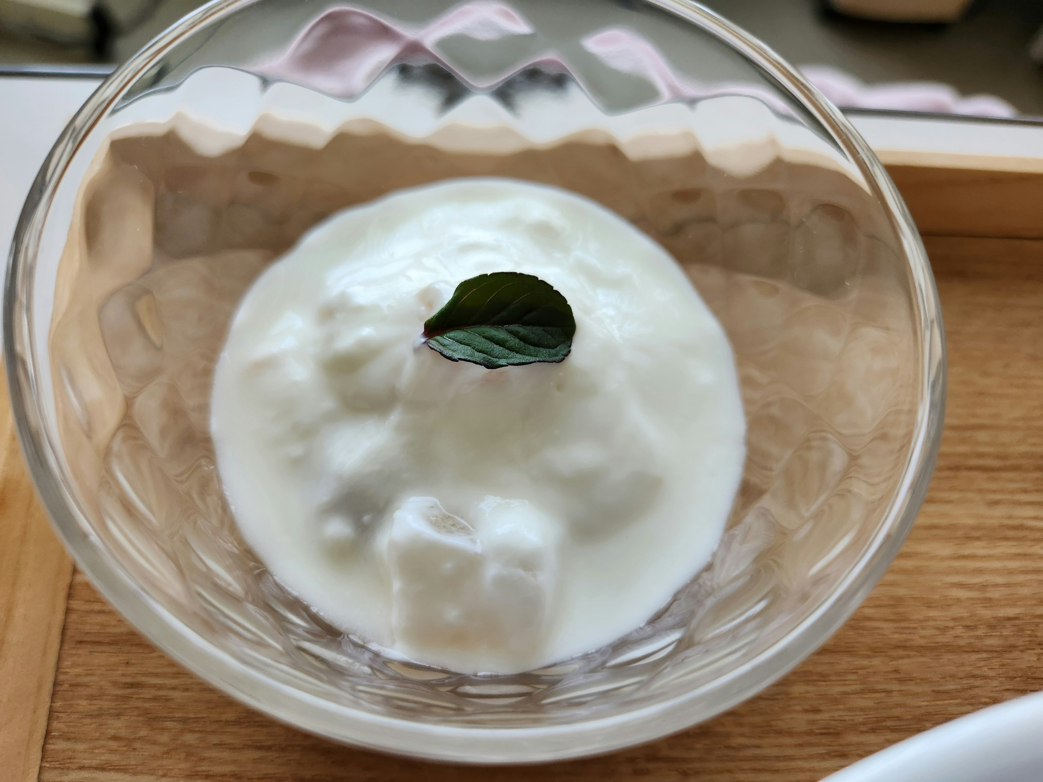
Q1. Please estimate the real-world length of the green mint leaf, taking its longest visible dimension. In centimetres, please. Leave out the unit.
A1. 2.0

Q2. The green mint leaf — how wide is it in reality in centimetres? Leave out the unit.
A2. 1.3

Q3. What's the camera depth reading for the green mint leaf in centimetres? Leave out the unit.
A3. 16.1

